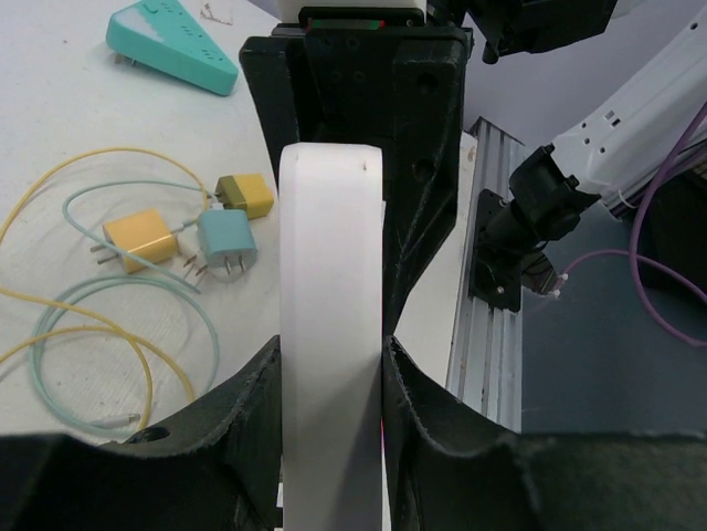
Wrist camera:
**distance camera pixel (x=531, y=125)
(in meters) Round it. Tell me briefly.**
The z-distance from the camera to pixel (x=531, y=125) is 0.75 m.

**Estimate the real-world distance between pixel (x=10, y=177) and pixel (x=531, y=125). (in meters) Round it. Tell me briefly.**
Pixel (x=10, y=177) and pixel (x=531, y=125) are 0.73 m apart.

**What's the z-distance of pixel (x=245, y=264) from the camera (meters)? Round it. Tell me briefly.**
From the lens, pixel (x=245, y=264) is about 0.40 m away.

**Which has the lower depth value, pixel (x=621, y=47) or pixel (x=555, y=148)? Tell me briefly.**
Looking at pixel (x=621, y=47) and pixel (x=555, y=148), the camera sits closer to pixel (x=555, y=148).

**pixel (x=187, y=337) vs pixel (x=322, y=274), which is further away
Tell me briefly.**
Of pixel (x=187, y=337) and pixel (x=322, y=274), the one sitting further away is pixel (x=187, y=337).

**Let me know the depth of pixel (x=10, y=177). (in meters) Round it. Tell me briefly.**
Pixel (x=10, y=177) lies at roughly 0.35 m from the camera.

